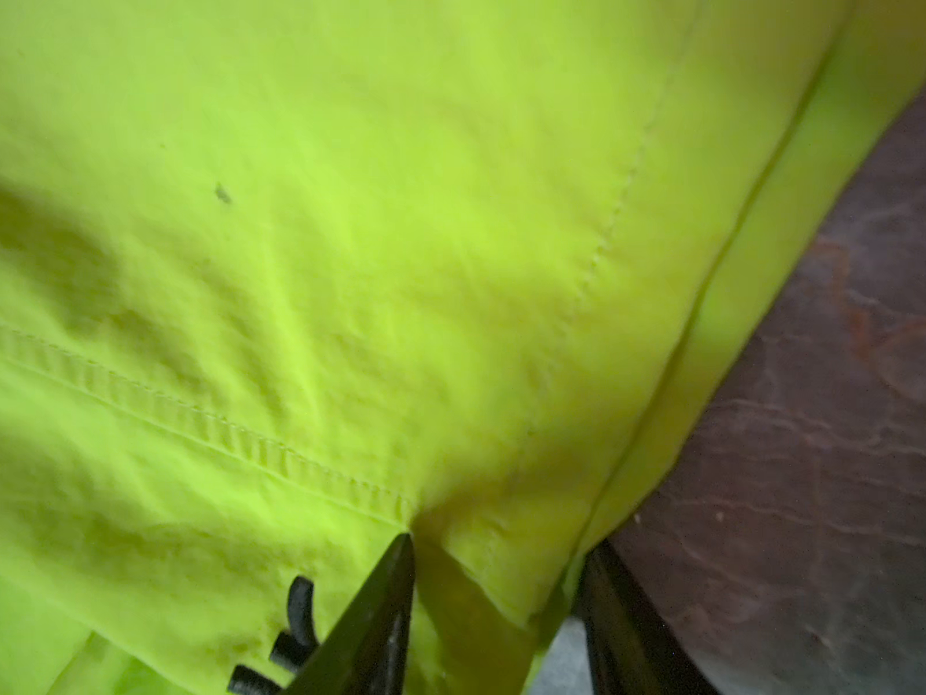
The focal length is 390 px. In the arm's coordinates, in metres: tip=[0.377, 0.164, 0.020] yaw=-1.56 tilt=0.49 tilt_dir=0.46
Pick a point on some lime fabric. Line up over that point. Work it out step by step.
Lime fabric: at (365, 266)
Where the gripper would land: (487, 561)
Error right in the image ≈ -0.026 m
Error up in the image ≈ 0.066 m
Image right, in the arm's axes = (cos(yaw), sin(yaw)) = (cos(-1.56), sin(-1.56)) = (0.011, -1.000)
Image up, in the arm's axes = (-sin(yaw), cos(yaw)) = (1.000, 0.011)
Move = error right × image right + error up × image up = -0.026 × (0.011, -1.000) + 0.066 × (1.000, 0.011) = (0.066, 0.027) m
Target = tip + move = (0.377, 0.164) + (0.066, 0.027) = (0.443, 0.191) m
Length of the move = √(0.066² + 0.027²) = 0.071 m
Lined up before moving (within 0.02 m)? 0.071 ≥ 0.02, so no
